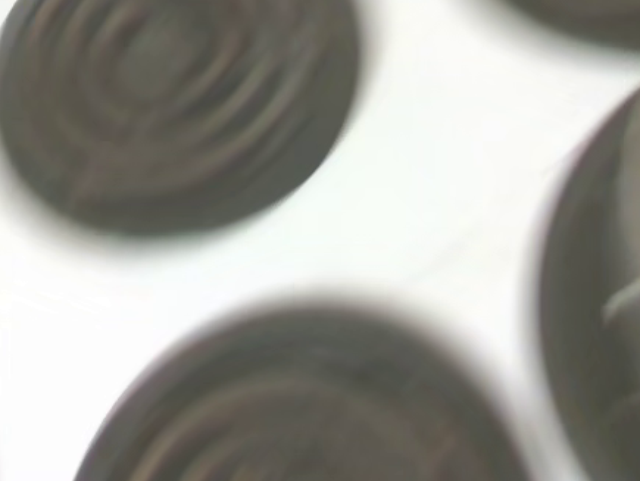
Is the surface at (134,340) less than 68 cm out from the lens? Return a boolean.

True

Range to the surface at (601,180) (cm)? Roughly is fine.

36

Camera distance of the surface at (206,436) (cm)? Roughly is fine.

35

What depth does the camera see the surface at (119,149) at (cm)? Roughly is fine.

41

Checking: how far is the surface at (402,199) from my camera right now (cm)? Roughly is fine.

38

